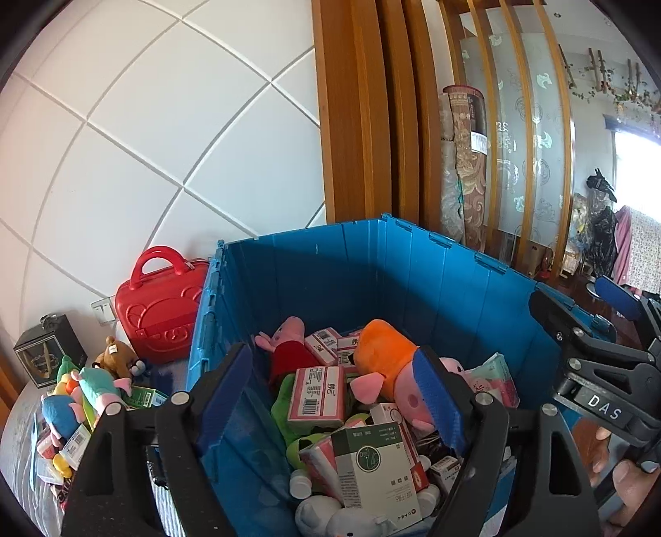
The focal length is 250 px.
In three-dimensional space, how far apart are the point at <425, 386> and the point at <160, 281> in centimetres? -> Roughly 60.7 centimetres in a straight line.
Camera-to-point at <224, 229> range in centimetres? -> Its depth is about 71.0 centimetres.
Between the point at <207, 101> and the point at <463, 219>, which is further from where the shot was taken? -> The point at <463, 219> is farther.
Which is closer to where the photo was taken from, the point at <160, 281> or the point at <414, 193>? -> I'd say the point at <160, 281>.
Report the depth value at the point at <425, 386>. Use centimetres. -> Somewhere near 9.6 centimetres.
What distance is the point at <299, 222> from the camera at in centimetres? -> 82.8 centimetres.
